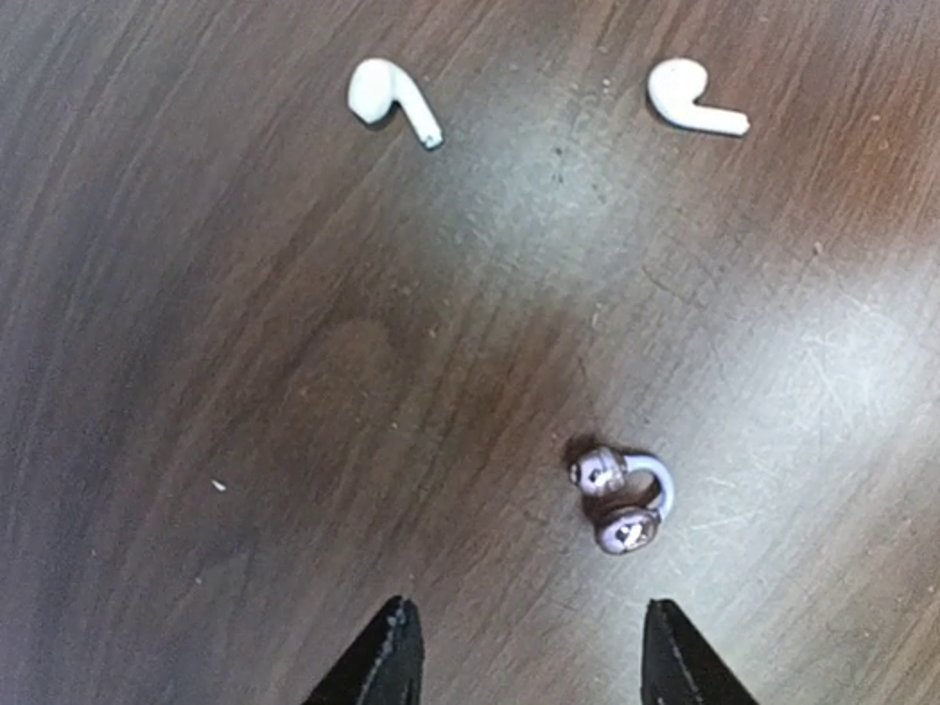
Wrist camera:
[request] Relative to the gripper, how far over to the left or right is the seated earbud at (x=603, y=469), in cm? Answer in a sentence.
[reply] The lateral shift required before the jaws line up with the seated earbud at (x=603, y=469) is 2.0 centimeters right.
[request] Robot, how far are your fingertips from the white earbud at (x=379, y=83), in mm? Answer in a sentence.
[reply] The distance from the fingertips to the white earbud at (x=379, y=83) is 142 millimeters.
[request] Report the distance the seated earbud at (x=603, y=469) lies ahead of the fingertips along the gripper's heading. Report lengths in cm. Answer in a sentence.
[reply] Along where the gripper points, the separation between its tips and the seated earbud at (x=603, y=469) is 6.7 centimeters.
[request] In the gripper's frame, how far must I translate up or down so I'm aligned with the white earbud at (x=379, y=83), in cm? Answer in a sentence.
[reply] The gripper's vertical error to the white earbud at (x=379, y=83), expressed in its own frame, is 8.1 centimeters up.
